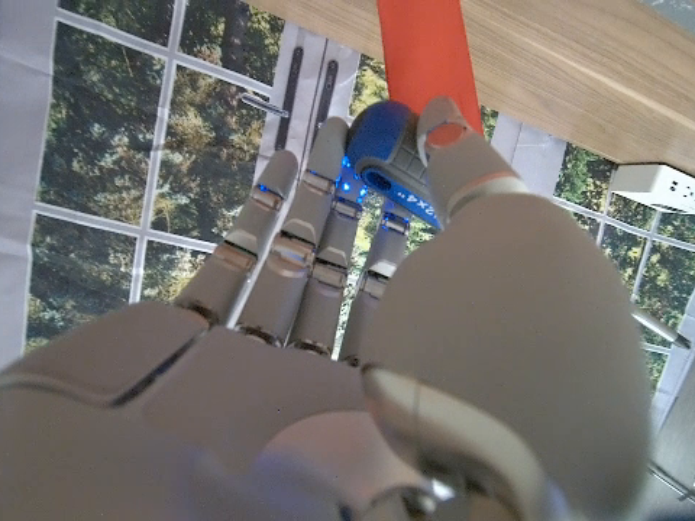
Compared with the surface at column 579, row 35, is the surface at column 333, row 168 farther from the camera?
no
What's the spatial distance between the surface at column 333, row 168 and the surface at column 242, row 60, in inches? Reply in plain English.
Best guess: 14.2 inches.
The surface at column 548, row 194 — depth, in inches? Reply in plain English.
21.5 inches or so.
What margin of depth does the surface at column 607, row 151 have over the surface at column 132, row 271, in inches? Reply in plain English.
Approximately 3.9 inches.
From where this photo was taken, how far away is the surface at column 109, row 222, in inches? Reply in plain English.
Roughly 16.0 inches.
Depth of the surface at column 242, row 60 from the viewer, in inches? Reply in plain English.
Its depth is about 16.1 inches.
